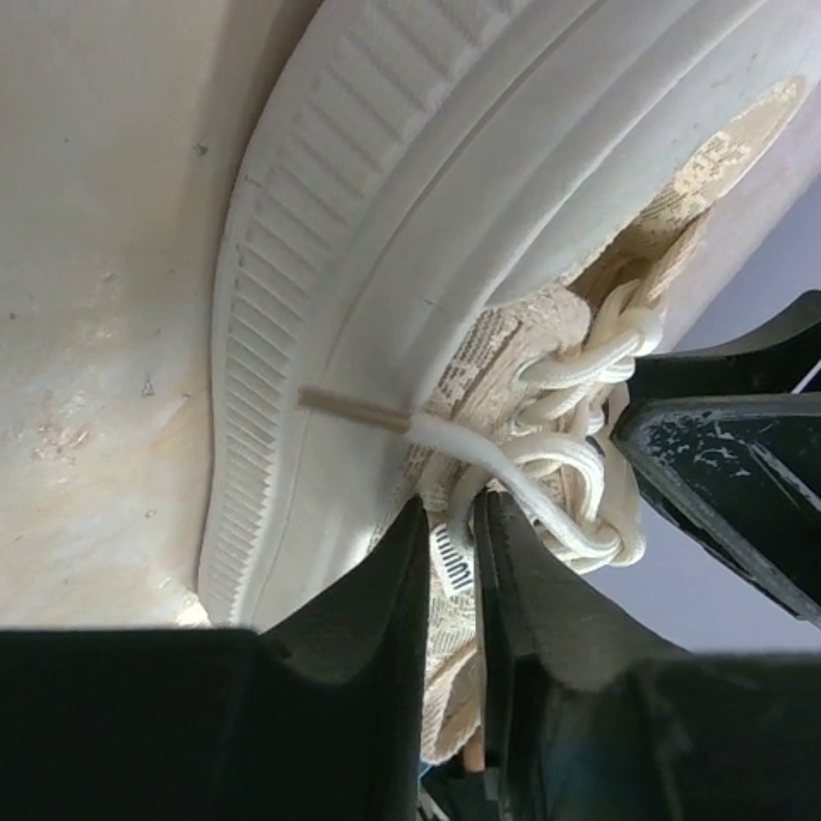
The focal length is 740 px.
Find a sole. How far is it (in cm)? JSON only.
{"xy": [481, 127], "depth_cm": 9.3}
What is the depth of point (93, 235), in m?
0.103
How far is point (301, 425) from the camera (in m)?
0.132
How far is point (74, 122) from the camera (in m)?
0.089
